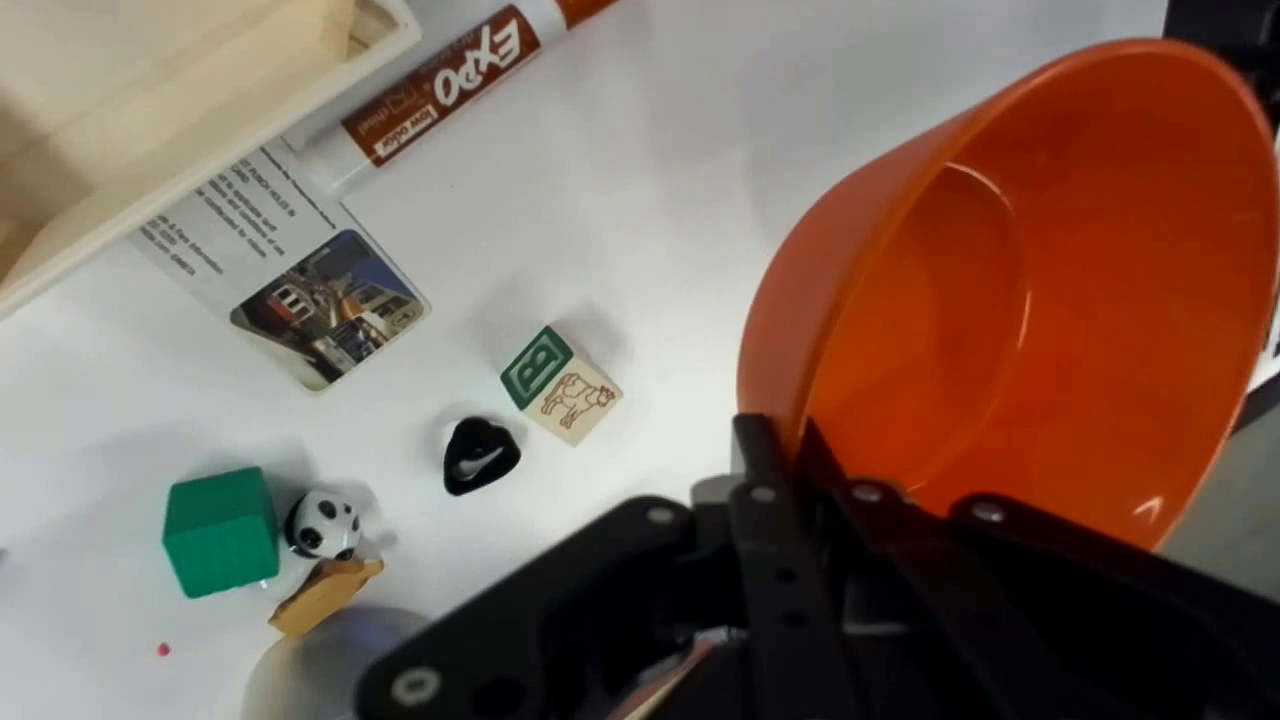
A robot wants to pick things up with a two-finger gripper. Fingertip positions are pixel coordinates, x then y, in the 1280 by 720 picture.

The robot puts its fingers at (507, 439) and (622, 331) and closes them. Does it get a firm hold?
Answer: Yes

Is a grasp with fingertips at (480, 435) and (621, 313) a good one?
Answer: Yes

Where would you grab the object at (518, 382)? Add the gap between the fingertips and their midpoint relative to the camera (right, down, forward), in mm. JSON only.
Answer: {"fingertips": [[515, 426], [602, 332]], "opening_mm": 52, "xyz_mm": [-35, 6, 297]}

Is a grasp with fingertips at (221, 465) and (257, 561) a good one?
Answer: Yes

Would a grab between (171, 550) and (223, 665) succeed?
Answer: No

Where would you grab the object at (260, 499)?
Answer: [[148, 448], [289, 579]]

